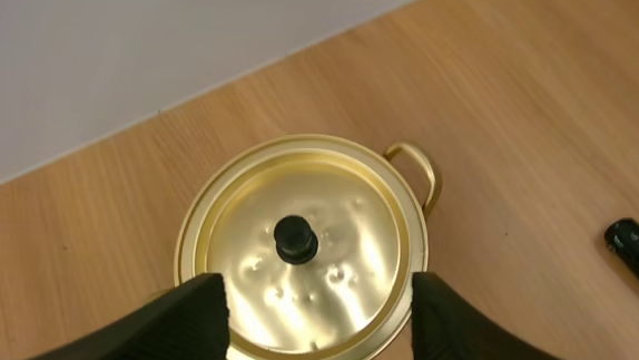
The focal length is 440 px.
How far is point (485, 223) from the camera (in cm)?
36.6
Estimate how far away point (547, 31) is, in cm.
45.2
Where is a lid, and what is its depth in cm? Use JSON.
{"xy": [310, 225], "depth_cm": 27.1}
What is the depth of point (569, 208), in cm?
36.8
